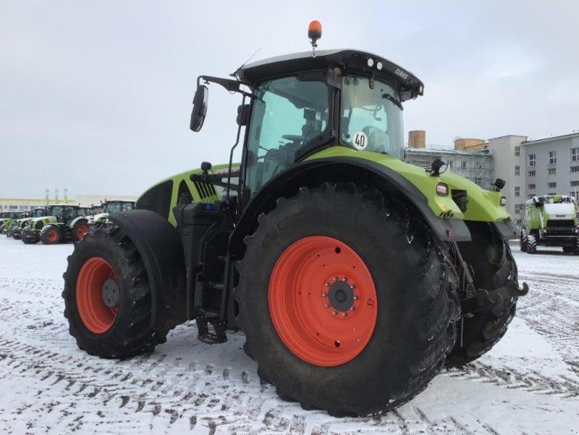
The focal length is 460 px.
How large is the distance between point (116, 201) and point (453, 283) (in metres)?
21.5

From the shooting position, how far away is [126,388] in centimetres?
328

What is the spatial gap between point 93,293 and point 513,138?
59996 mm

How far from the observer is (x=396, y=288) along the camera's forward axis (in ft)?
8.48

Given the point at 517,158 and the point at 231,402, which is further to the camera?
the point at 517,158

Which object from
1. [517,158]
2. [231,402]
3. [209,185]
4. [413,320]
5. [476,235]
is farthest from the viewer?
[517,158]

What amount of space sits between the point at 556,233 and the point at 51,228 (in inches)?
885

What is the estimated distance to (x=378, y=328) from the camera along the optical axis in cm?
265

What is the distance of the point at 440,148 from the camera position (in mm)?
51531

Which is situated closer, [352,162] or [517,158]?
[352,162]

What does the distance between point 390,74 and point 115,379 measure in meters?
3.22

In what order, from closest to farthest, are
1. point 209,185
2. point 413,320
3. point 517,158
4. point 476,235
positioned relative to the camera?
point 413,320, point 476,235, point 209,185, point 517,158

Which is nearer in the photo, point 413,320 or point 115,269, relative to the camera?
point 413,320

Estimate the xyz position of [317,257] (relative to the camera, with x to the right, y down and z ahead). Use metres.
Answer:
(0.19, 0.27, 3.13)

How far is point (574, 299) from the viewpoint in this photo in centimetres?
753

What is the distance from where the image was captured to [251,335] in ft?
10.2

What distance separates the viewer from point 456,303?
2689 millimetres

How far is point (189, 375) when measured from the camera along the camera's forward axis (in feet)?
11.7

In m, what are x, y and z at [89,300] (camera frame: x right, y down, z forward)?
(-1.87, 0.78, 4.29)

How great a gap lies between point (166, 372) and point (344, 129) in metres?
2.35

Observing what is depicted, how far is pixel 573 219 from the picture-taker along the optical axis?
1823 centimetres

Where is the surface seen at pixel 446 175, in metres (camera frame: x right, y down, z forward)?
(1.20, -0.32, 3.48)

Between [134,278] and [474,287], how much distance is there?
271 cm
